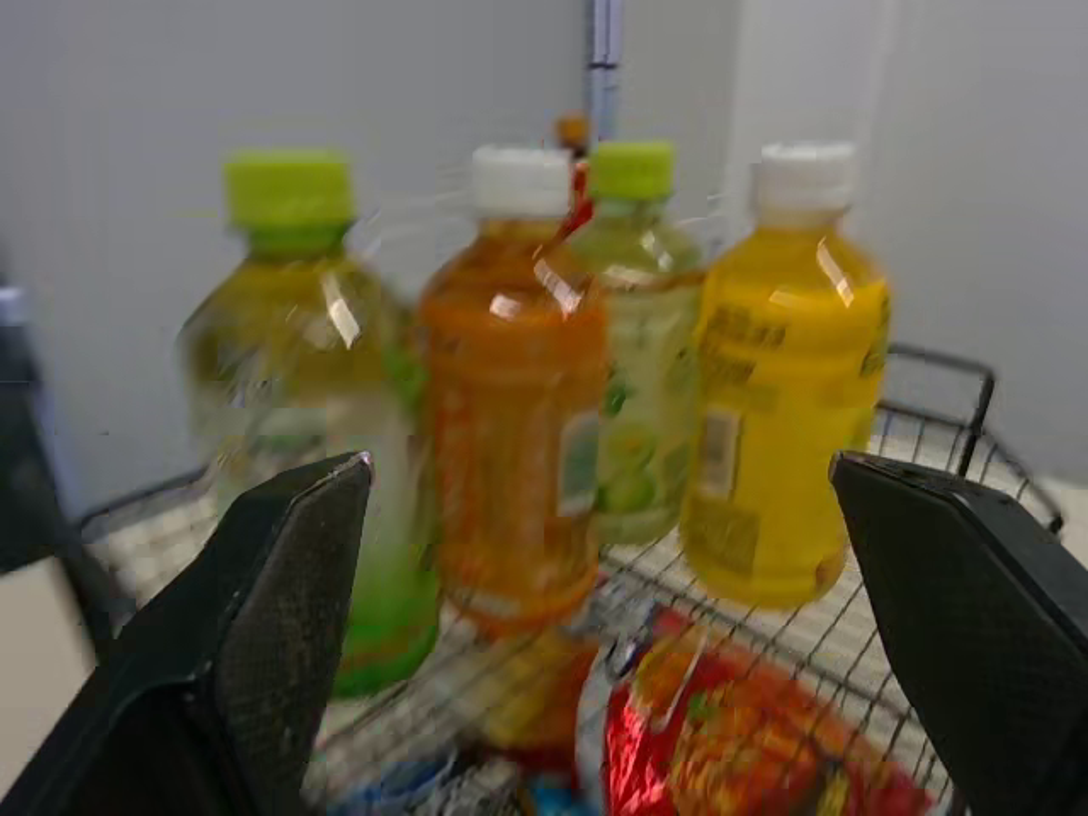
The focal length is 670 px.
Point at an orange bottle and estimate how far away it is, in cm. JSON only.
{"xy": [512, 313], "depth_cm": 19.2}
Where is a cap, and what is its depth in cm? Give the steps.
Pixel: (522, 182)
Opposite edges: (471, 181), (570, 181)
Apparent size = 570 - 471 = 99 px
Physical size ≈ 3.0 cm
Depth = focal length * physical size / apparent size = 670 * 3.0 / 99 = 20.3 cm
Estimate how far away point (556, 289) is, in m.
0.201
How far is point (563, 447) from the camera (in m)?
0.208
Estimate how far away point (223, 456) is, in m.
0.169
